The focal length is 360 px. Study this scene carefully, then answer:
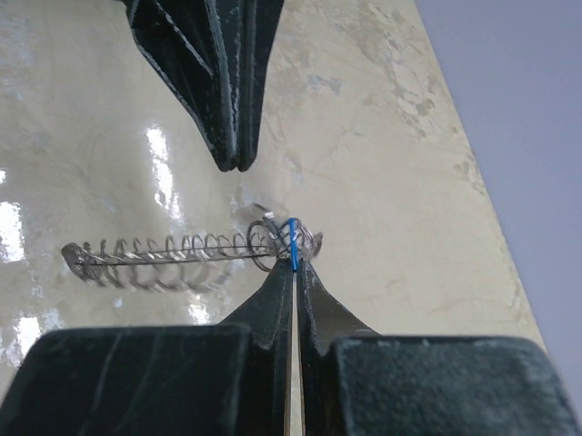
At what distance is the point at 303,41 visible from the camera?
53.5 cm

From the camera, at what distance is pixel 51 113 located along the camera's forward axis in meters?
0.372

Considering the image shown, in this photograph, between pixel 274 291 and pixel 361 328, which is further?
pixel 274 291

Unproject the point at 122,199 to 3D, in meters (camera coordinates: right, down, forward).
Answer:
(-0.188, -0.026, 0.380)

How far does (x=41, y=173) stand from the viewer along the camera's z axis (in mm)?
355

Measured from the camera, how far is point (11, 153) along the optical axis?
0.349 meters

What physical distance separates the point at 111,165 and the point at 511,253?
620 millimetres

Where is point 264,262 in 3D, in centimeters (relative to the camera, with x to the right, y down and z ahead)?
(-4.1, 4.7, 42.7)

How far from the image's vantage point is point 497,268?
0.584 metres

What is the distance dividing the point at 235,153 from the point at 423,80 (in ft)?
1.910

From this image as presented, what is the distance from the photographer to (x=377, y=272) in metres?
0.488

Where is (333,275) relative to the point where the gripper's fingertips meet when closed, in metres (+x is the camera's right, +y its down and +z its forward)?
(0.046, 0.049, 0.310)

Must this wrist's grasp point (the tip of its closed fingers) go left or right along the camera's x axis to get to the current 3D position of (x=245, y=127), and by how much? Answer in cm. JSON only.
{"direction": "left", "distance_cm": 1.9}

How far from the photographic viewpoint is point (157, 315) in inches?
14.43

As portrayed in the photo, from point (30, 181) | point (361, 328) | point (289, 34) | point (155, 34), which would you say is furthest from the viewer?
point (289, 34)

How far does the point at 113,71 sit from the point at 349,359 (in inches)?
18.66

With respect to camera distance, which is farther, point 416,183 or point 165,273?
point 416,183

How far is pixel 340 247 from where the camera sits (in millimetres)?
474

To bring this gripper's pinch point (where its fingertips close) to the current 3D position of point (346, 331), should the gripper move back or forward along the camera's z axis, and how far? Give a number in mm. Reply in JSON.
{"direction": "back", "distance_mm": 73}

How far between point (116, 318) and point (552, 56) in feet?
2.143

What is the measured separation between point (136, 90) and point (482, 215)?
55.1 cm

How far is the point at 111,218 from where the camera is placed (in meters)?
0.371

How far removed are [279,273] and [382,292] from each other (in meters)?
0.389

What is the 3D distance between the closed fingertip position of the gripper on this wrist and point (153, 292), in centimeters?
27.2

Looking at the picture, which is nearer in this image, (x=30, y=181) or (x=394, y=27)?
(x=30, y=181)

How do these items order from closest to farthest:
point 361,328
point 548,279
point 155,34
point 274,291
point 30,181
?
point 361,328 < point 274,291 < point 155,34 < point 30,181 < point 548,279

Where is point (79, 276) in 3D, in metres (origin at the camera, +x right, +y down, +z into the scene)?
(-0.214, 0.052, 0.347)
